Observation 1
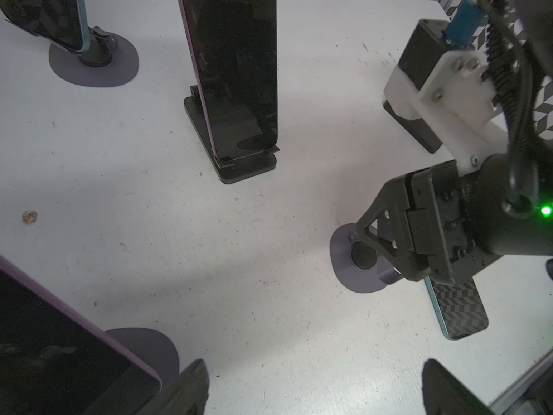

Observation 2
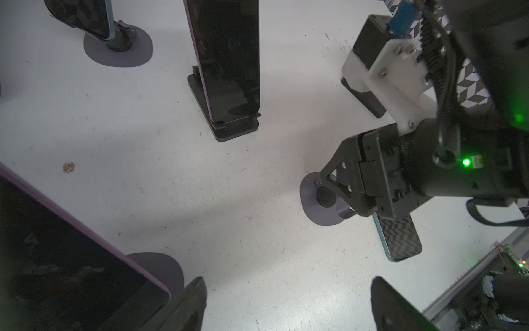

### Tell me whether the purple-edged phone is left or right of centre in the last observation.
left

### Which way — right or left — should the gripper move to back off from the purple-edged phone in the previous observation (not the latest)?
right

